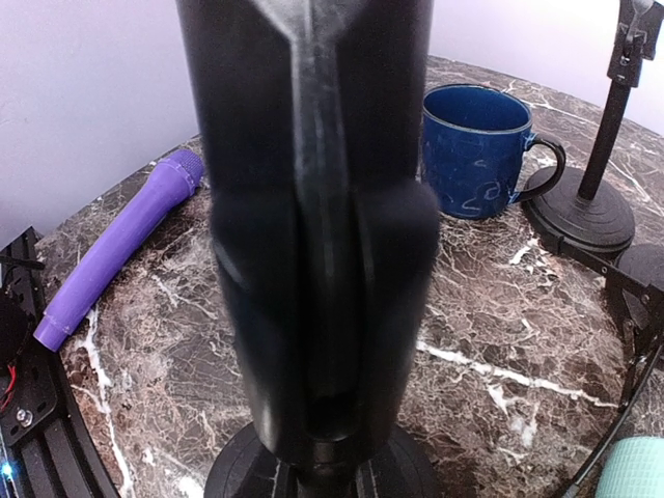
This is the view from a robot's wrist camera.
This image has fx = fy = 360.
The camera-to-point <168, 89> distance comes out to forty-four centimetres.
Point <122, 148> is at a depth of forty-three centimetres.
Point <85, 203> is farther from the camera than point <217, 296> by seventeen centimetres.
